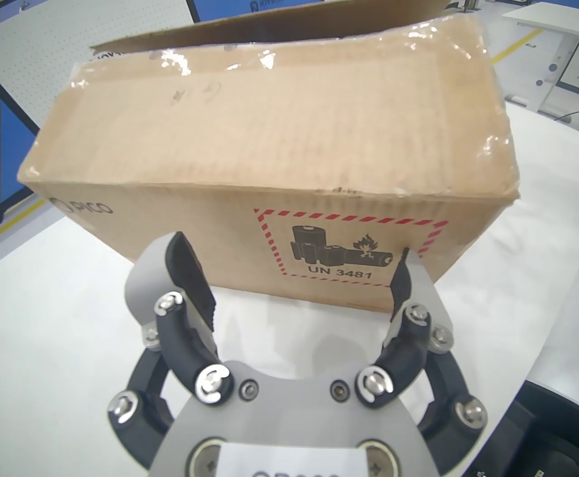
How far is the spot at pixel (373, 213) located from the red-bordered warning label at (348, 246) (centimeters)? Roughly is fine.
3
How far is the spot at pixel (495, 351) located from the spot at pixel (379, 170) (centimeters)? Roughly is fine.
21
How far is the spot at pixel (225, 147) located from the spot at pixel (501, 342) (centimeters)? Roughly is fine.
27
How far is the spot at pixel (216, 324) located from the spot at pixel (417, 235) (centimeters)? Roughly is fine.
21
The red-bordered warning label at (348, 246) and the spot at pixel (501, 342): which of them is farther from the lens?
spot at pixel (501, 342)
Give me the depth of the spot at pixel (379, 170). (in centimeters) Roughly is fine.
9
